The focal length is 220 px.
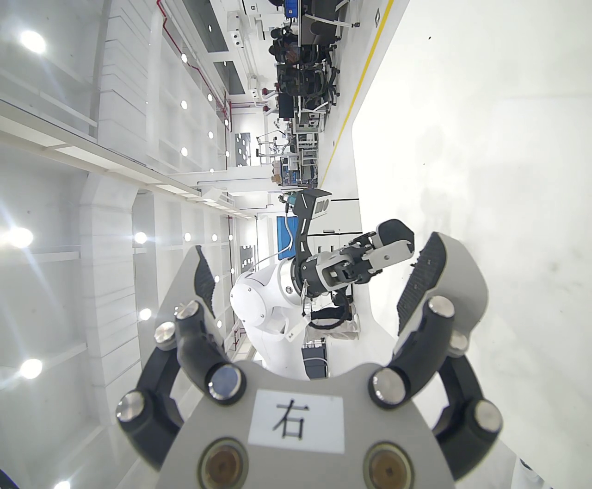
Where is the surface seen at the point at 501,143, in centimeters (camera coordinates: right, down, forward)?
(19.2, -8.1, 19.4)

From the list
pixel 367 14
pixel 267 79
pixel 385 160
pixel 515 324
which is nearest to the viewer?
pixel 515 324

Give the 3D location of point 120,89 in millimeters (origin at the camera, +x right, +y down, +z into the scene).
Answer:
(-2853, -2283, 3339)

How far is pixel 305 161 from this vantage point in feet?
20.920

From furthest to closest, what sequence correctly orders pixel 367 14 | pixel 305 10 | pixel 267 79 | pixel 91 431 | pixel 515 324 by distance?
pixel 267 79, pixel 91 431, pixel 305 10, pixel 367 14, pixel 515 324

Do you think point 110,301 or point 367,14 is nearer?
point 367,14

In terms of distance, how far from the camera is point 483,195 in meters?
0.222

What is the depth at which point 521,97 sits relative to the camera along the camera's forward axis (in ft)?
0.550

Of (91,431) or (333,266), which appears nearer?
(333,266)

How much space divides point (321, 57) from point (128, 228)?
15.346 feet

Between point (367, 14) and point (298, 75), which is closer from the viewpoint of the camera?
point (367, 14)

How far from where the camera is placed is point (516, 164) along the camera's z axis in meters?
0.181

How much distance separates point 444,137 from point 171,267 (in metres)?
5.390

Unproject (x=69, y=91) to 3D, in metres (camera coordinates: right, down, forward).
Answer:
(-3.171, -1.935, 2.751)

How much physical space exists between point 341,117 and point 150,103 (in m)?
3.561

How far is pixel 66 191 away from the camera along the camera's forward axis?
282.6cm

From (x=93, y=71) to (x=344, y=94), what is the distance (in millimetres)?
3896

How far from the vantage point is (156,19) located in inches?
149.02

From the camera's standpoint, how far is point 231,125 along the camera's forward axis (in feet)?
21.483

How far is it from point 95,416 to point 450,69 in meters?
5.252

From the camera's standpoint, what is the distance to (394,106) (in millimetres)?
395

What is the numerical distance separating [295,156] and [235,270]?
3.842m

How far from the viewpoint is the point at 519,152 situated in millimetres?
176
